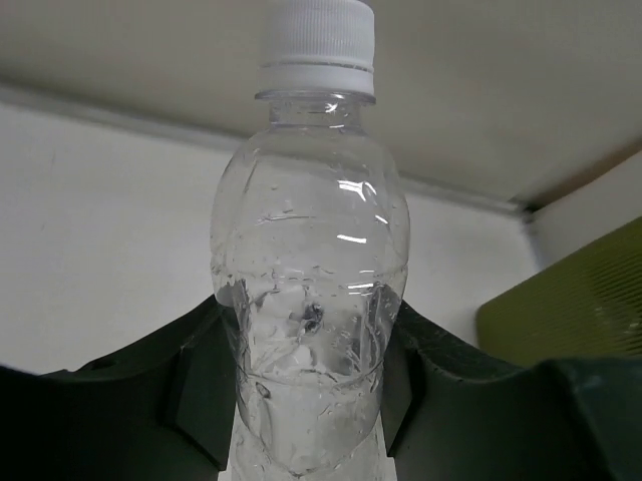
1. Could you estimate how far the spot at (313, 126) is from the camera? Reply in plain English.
The estimated depth of the spot at (313, 126) from the camera is 0.100m.
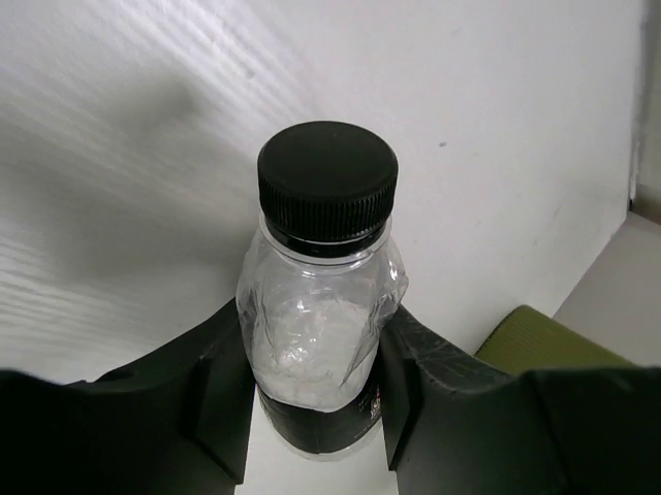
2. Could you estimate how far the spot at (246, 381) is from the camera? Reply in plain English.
The estimated depth of the spot at (246, 381) from the camera is 0.119m.
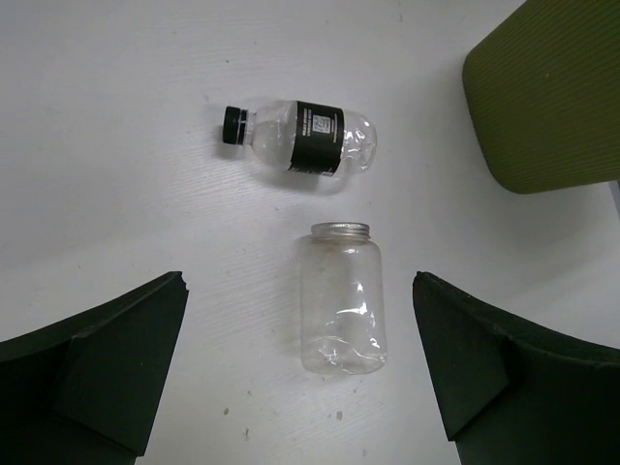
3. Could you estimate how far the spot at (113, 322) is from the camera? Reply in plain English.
The estimated depth of the spot at (113, 322) from the camera is 0.098m.
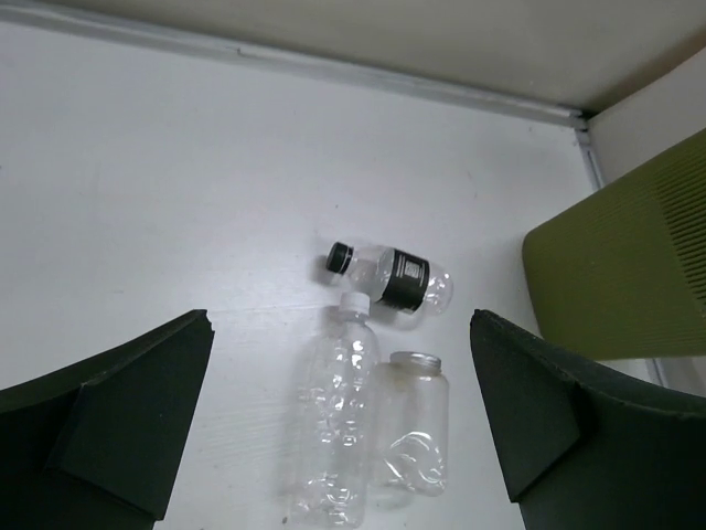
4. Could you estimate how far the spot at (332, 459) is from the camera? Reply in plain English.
The estimated depth of the spot at (332, 459) from the camera is 0.414m.
